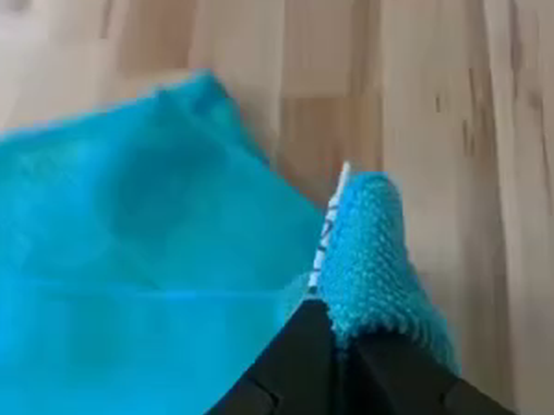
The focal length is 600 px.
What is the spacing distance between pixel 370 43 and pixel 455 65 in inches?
1.51

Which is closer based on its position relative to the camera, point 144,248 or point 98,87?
point 144,248

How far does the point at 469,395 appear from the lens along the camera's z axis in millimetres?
68

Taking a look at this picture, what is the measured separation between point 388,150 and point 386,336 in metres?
0.167

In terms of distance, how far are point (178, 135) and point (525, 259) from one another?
0.153 metres

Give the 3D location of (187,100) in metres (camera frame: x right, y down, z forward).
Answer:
(-0.040, -0.048, 0.273)

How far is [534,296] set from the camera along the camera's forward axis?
21.3 cm

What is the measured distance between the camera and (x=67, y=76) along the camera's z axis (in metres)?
0.297

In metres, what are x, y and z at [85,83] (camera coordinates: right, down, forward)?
(-0.092, -0.060, 0.292)

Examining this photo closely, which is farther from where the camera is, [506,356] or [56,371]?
[56,371]

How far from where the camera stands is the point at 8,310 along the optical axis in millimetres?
258

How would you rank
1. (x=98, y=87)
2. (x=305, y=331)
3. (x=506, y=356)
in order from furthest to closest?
(x=98, y=87) → (x=506, y=356) → (x=305, y=331)

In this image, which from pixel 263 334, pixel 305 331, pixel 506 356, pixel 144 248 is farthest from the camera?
pixel 144 248

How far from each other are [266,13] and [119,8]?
0.078 m

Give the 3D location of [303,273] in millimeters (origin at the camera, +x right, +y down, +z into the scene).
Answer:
(10, 26, 233)

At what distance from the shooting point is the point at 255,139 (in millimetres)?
261

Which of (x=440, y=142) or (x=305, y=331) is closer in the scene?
(x=305, y=331)

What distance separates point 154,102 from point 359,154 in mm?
98

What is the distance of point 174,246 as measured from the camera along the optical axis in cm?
25.2

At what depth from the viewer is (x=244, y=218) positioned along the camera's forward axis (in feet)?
0.815

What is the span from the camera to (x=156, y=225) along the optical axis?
0.257 meters

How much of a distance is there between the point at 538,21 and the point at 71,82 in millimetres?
215

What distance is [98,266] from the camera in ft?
0.840
